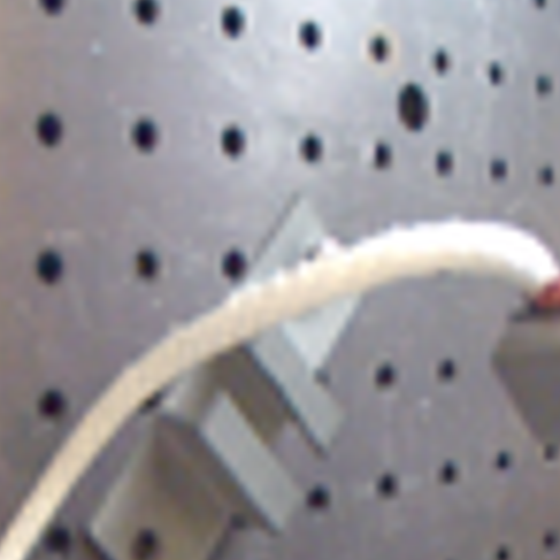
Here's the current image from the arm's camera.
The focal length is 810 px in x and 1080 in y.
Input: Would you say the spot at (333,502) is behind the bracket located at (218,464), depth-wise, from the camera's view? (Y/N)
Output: Y
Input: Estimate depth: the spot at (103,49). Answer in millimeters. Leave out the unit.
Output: 192
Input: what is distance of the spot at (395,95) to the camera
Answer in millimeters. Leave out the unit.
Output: 236
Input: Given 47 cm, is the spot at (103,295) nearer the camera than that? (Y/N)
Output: Y
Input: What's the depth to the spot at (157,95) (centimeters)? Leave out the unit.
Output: 19.8
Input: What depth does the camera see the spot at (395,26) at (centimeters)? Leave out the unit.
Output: 23.7
